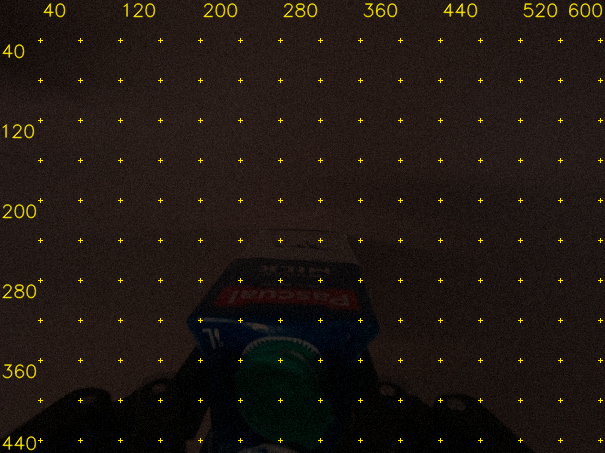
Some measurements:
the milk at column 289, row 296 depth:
14.5 cm
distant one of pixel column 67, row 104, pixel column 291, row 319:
Pixel column 67, row 104
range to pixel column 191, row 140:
29.9 cm
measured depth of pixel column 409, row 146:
29.6 cm
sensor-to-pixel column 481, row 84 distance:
28.5 cm
